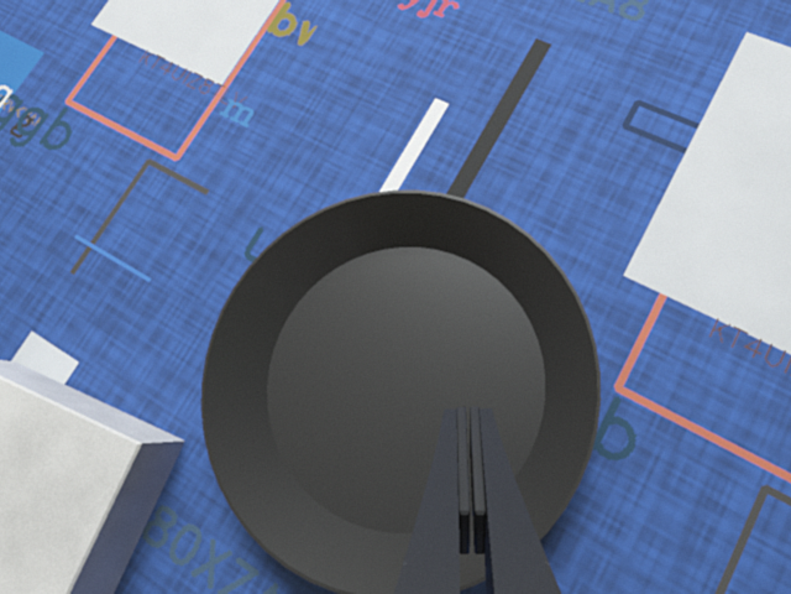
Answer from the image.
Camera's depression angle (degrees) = 72
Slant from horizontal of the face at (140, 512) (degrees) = 90
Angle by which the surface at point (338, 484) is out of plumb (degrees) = 90
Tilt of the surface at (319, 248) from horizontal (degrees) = 49
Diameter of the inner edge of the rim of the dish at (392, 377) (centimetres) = 14
